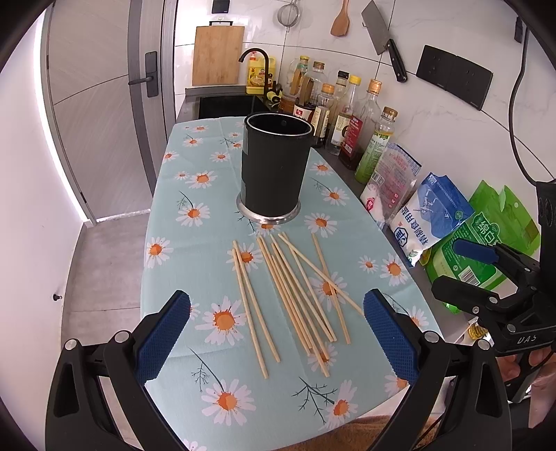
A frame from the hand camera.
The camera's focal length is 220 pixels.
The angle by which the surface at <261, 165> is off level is 89°.
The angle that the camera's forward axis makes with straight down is 43°.
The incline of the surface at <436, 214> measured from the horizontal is 68°.
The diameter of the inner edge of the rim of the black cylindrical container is 99 millimeters.
